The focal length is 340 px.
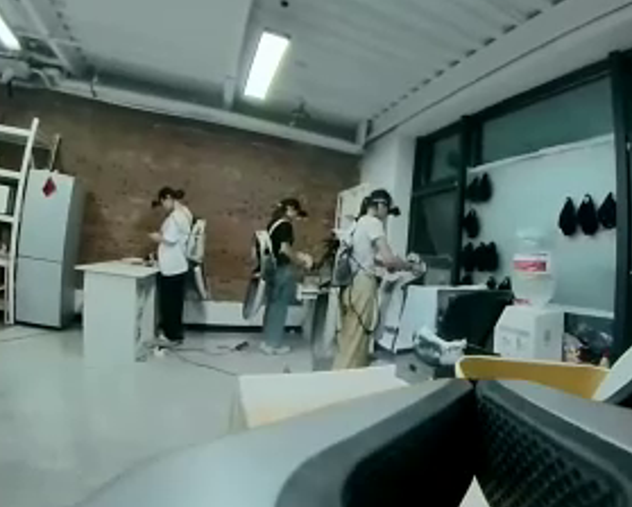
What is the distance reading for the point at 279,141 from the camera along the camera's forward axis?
5354 millimetres

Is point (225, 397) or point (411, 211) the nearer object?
point (225, 397)

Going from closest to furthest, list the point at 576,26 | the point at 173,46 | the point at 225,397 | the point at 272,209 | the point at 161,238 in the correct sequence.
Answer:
1. the point at 576,26
2. the point at 225,397
3. the point at 173,46
4. the point at 161,238
5. the point at 272,209

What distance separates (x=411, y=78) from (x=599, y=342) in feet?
11.280

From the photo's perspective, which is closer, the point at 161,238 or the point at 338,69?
the point at 338,69

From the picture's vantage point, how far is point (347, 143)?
5345 millimetres

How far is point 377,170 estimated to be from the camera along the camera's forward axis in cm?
497.5

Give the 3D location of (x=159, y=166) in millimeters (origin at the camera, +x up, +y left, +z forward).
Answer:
(1122, 2194, 4930)

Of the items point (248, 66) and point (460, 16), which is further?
point (248, 66)

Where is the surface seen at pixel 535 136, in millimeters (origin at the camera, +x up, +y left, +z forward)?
(1120, -1987, 2629)

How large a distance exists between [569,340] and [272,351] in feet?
10.760

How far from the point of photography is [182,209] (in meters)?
4.515

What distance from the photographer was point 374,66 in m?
3.548

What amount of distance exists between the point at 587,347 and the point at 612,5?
253.6cm

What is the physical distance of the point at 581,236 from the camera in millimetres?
2102

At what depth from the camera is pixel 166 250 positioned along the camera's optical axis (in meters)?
4.406

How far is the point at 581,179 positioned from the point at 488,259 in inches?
51.51

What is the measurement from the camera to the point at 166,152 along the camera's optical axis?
495.2 centimetres

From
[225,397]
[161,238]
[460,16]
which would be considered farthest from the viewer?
[161,238]

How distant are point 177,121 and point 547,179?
4866 millimetres

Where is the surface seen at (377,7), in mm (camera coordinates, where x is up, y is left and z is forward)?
(2092, -352, 2540)

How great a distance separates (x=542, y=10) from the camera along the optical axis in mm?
1933

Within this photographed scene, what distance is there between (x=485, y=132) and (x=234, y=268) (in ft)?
12.594
